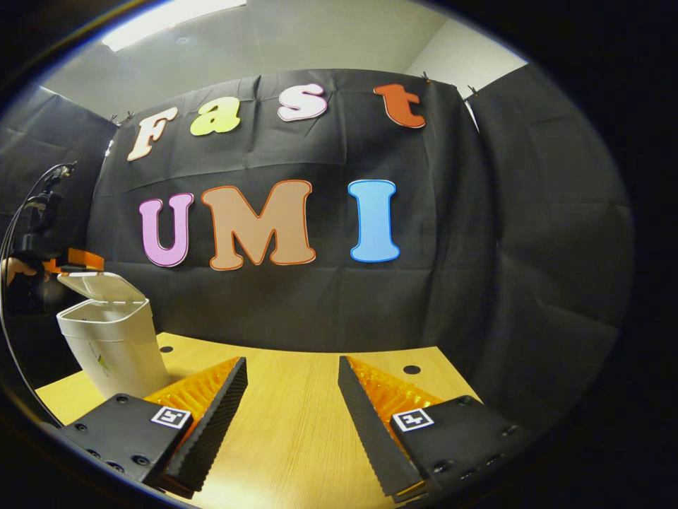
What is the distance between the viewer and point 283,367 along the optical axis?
60.9cm

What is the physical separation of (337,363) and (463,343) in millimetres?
489

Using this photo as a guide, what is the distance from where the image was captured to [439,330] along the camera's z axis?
0.725 m

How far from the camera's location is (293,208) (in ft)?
2.322

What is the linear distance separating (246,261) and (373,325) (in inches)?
18.82

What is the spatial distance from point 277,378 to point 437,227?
70.8 centimetres

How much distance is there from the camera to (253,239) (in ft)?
2.323

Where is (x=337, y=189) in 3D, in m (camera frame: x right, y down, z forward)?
(0.002, -0.231, 0.710)

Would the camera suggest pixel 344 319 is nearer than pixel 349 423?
No

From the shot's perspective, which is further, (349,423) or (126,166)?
(126,166)

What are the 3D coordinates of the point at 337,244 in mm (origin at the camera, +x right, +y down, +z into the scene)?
(-2, -34, 714)

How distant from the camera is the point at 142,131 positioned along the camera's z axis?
2.326 ft

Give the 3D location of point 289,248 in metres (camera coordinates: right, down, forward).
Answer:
(-0.150, -0.023, 0.711)

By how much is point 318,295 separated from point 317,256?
0.453 feet

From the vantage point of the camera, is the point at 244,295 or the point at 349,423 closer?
the point at 349,423

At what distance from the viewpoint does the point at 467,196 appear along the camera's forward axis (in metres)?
0.708

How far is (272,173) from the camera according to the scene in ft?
2.312

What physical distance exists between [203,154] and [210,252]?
0.439m

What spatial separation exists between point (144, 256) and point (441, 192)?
1151 mm

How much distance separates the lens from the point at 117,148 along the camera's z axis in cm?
71.3

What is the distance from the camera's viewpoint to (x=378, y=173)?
71.0 centimetres
